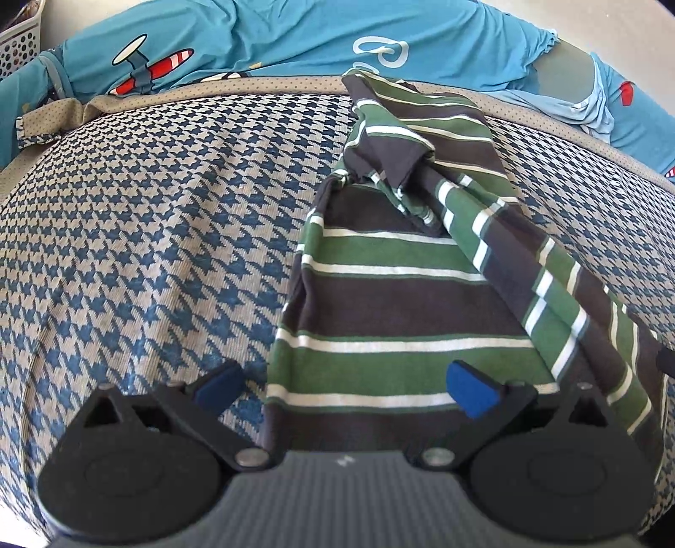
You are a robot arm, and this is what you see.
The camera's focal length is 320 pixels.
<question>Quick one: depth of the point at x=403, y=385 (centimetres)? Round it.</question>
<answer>15 centimetres.</answer>
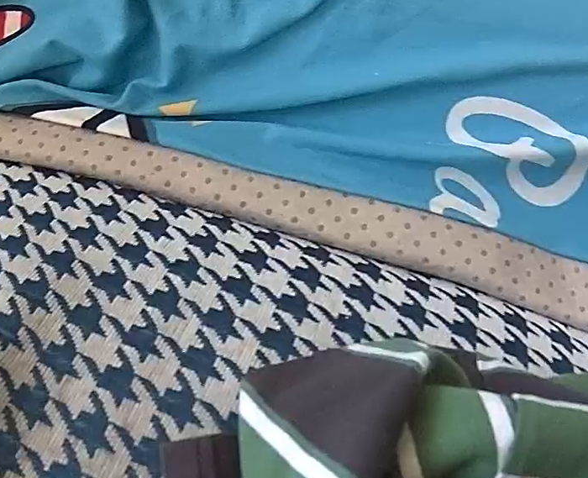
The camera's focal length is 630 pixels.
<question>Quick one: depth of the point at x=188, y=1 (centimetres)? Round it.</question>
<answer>30 centimetres.</answer>
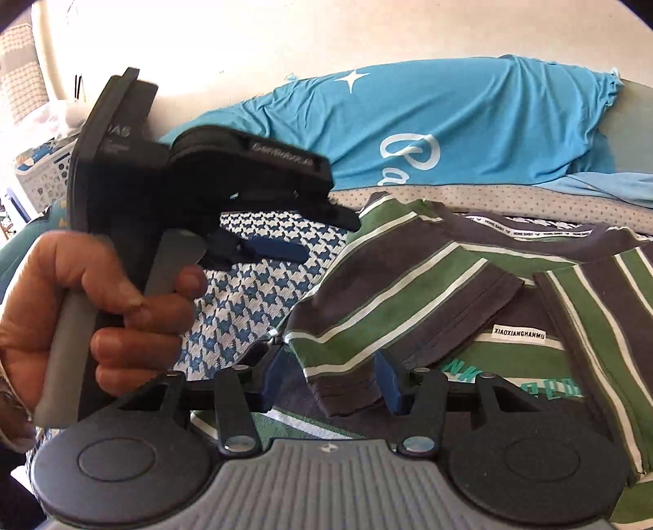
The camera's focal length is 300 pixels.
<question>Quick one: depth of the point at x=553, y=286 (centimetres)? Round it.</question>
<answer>18 centimetres.</answer>
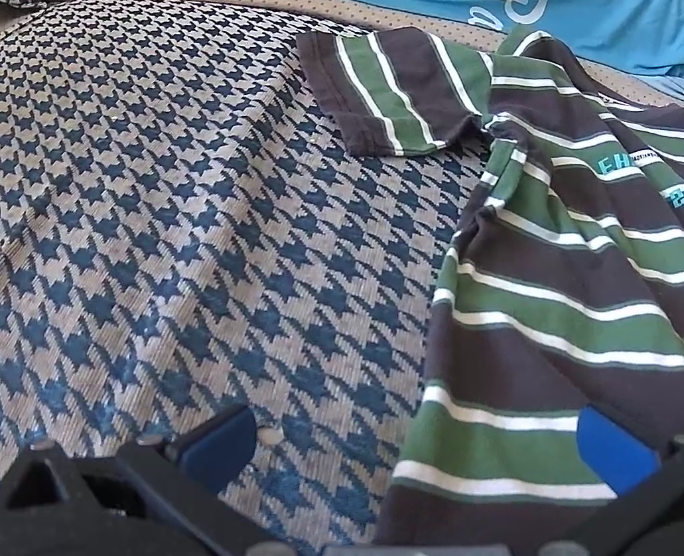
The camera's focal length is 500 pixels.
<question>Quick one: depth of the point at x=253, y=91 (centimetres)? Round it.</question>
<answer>32 centimetres.</answer>
